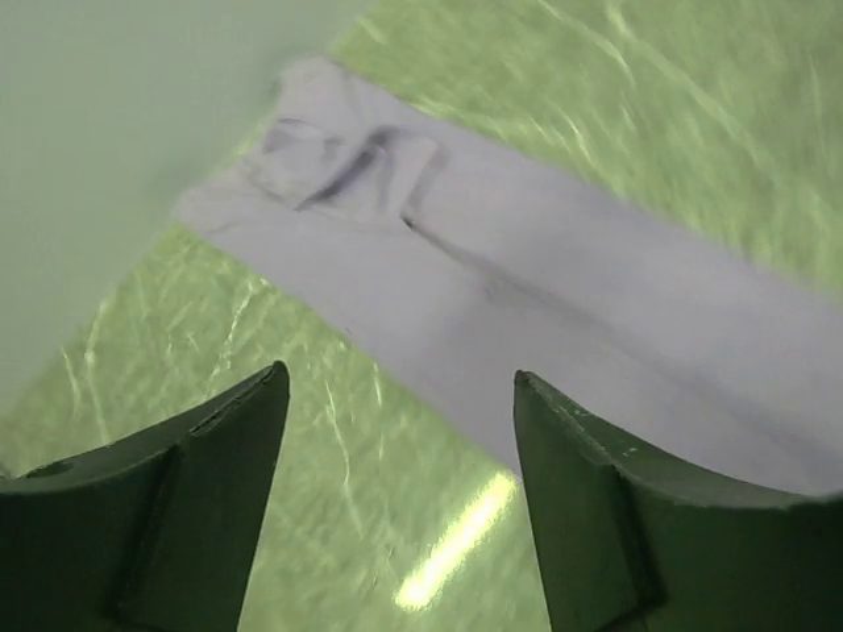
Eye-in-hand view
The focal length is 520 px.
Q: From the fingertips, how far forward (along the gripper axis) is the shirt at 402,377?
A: 157 millimeters.
